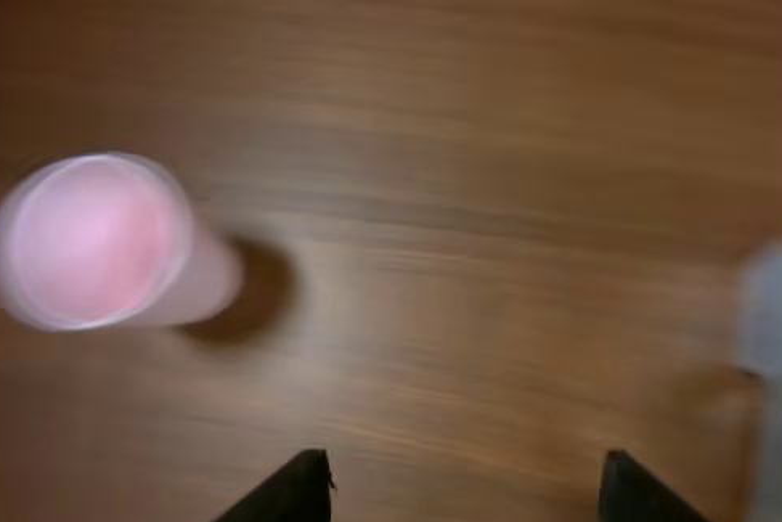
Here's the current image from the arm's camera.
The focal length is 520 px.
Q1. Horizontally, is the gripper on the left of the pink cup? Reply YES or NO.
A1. NO

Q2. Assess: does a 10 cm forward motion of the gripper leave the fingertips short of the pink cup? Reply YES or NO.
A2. YES

